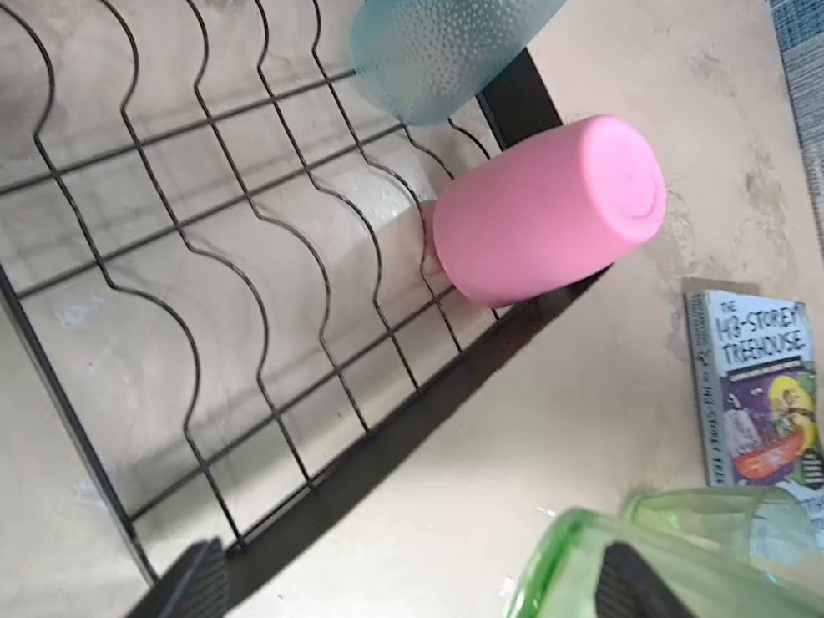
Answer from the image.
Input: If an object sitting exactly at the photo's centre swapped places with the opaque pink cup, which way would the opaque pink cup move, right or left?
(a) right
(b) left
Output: (b) left
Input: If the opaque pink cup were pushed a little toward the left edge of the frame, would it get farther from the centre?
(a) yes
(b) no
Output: (b) no
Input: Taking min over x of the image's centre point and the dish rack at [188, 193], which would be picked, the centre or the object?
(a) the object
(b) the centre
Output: (a) the object
